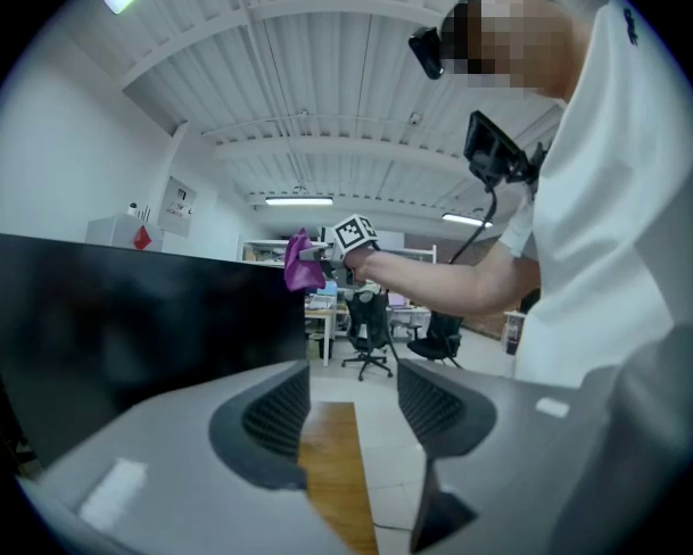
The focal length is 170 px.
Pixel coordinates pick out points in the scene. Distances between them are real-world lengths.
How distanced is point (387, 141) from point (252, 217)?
2.936m

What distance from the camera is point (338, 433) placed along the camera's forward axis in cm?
35.0

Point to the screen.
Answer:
(134, 331)

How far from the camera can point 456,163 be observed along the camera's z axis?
1.708 meters

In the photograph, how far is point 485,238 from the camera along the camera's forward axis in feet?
11.426

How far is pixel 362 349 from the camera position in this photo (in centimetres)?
176.9

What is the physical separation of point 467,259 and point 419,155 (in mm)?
3233

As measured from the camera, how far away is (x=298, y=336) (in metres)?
0.405

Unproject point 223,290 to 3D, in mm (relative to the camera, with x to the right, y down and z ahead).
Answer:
(-203, 22, 247)

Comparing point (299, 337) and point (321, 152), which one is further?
point (321, 152)

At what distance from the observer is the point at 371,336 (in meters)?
1.715

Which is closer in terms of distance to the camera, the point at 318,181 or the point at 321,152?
the point at 321,152

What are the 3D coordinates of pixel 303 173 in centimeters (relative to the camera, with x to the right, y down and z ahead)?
(-67.7, -165.0, 243.1)

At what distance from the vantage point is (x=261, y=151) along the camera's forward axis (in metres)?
1.649

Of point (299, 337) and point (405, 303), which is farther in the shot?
point (405, 303)

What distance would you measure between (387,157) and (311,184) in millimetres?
1537

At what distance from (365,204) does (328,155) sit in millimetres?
1363

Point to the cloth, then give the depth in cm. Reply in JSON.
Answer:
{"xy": [303, 266], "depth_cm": 41.6}

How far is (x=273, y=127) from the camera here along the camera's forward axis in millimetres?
1481
